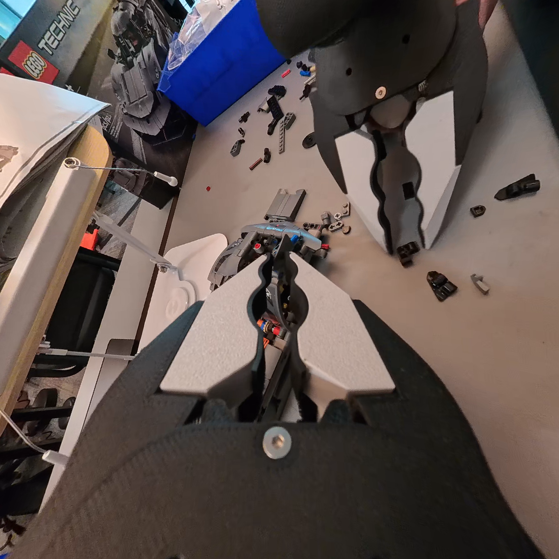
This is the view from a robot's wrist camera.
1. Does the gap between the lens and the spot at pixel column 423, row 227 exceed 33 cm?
No
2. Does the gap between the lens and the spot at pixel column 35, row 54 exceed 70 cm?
No
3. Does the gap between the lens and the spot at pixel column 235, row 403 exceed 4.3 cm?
Yes
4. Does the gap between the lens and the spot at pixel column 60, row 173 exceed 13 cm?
Yes
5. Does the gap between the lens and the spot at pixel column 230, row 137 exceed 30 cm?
Yes
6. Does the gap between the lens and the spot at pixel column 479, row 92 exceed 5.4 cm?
Yes
